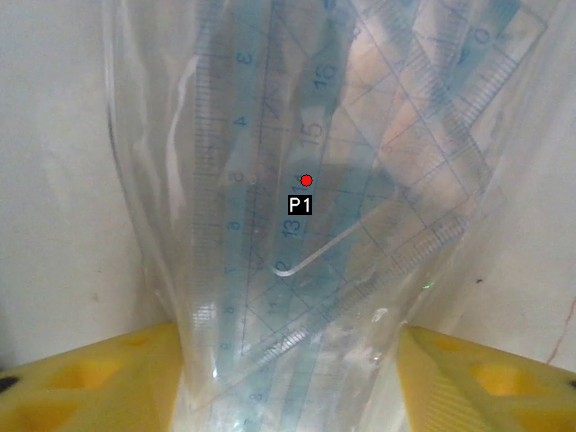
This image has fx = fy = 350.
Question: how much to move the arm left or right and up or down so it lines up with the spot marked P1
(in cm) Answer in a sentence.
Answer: To face the spot marked P1 head-on, the hand should translate 0.3 centimeters to the right and 4.6 centimeters up.

